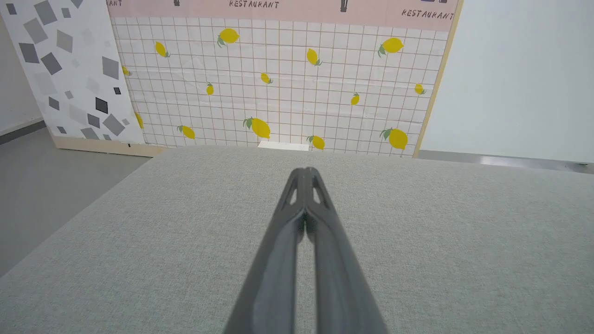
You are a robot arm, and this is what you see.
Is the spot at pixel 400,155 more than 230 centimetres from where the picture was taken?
no
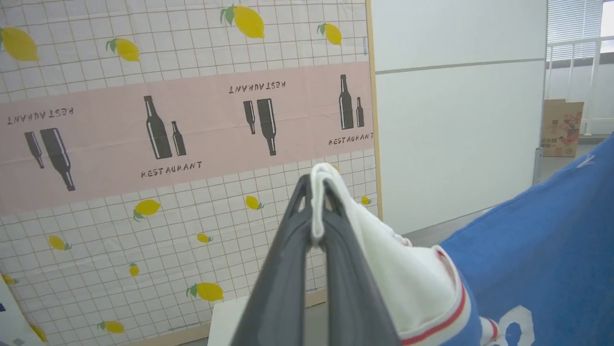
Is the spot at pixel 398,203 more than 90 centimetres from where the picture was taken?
yes
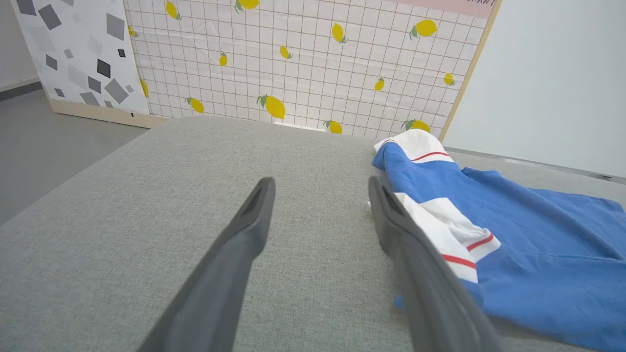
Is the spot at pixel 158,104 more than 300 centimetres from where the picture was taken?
no
